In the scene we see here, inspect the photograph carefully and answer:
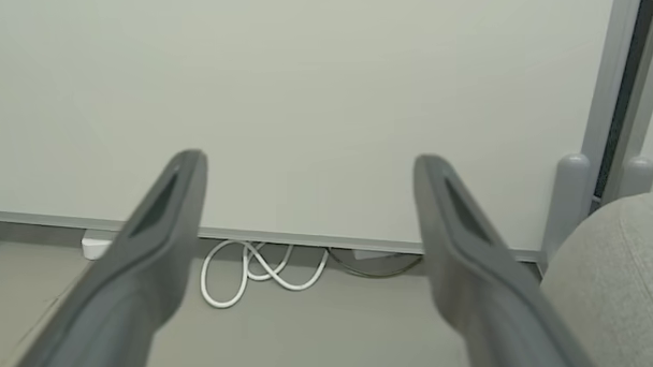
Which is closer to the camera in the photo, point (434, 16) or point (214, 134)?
point (434, 16)

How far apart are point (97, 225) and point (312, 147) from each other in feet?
1.321

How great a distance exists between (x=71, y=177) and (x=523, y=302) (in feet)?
2.862

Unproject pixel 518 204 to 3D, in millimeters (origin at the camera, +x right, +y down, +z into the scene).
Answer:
(269, 29, 749)

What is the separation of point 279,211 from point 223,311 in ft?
0.553

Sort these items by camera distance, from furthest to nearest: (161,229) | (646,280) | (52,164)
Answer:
(52,164) → (646,280) → (161,229)

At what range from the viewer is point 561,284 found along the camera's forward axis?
0.441 m

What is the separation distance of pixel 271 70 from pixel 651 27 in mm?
463

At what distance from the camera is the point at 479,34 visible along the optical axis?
0.631m

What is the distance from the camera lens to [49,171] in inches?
32.67

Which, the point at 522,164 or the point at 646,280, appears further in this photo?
the point at 522,164

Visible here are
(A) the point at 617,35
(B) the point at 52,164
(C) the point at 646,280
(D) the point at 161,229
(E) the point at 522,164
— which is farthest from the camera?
(B) the point at 52,164

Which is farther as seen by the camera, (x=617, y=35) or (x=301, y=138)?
(x=301, y=138)

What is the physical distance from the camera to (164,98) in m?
0.733

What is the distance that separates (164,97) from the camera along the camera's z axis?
731mm

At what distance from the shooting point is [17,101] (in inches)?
30.28

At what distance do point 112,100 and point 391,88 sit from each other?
0.400 metres

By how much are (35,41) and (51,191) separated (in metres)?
0.257

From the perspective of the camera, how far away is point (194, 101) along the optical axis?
28.68 inches

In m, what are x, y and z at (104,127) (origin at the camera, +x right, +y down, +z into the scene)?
(-0.332, -0.084, 0.772)

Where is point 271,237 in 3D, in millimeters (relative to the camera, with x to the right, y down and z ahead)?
(-88, 85, 832)

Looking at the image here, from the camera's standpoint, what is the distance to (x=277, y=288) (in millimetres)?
838

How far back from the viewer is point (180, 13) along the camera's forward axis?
2.181 feet
